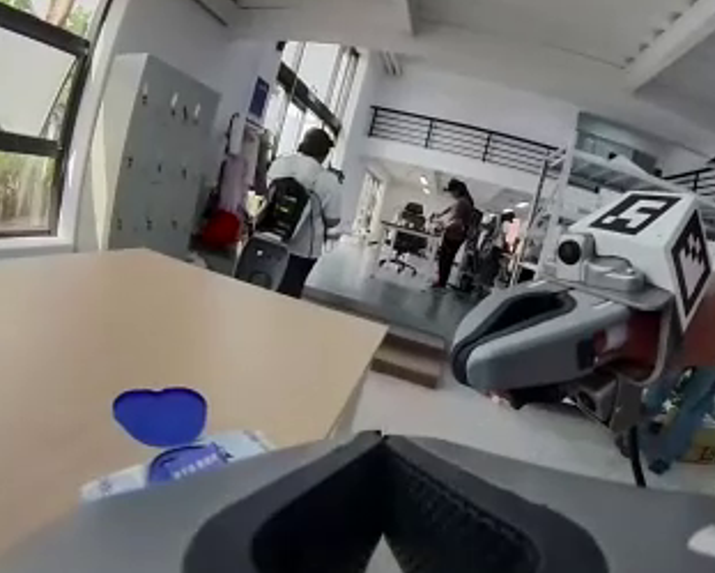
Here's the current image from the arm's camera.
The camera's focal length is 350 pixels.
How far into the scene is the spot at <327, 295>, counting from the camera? From the lens, the spot at <327, 295> is about 3.23m away.
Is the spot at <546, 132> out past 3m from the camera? Yes.
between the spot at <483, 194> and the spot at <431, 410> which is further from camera Of the pair the spot at <483, 194> and the spot at <431, 410>, the one farther out is the spot at <483, 194>.
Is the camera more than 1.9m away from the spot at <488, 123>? Yes.
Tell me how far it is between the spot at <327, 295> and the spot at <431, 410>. The spot at <327, 295> and the spot at <431, 410> are 1.47m apart.
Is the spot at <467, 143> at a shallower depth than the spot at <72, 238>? No.
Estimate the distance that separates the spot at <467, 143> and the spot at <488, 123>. The vector from the spot at <467, 143> to the spot at <488, 123> has a length of 0.41m.
